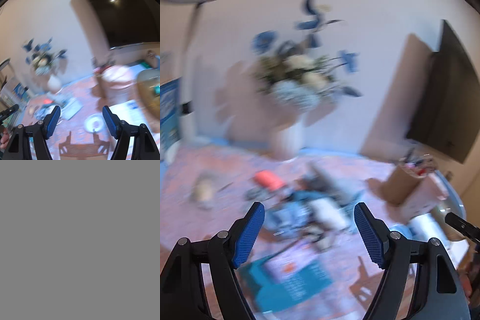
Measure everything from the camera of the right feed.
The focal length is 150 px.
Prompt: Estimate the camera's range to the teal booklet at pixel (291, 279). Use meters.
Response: Somewhere near 0.173 m.

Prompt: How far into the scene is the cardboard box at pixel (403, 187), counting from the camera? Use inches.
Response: 14.4 in from the camera.

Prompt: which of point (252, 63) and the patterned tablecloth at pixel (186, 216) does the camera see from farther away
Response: Point (252, 63) is further away.

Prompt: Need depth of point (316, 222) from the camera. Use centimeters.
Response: The depth is 26.4 cm.

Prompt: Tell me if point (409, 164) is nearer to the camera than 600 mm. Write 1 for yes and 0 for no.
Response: 1

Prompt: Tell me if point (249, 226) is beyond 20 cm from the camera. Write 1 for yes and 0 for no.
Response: 0

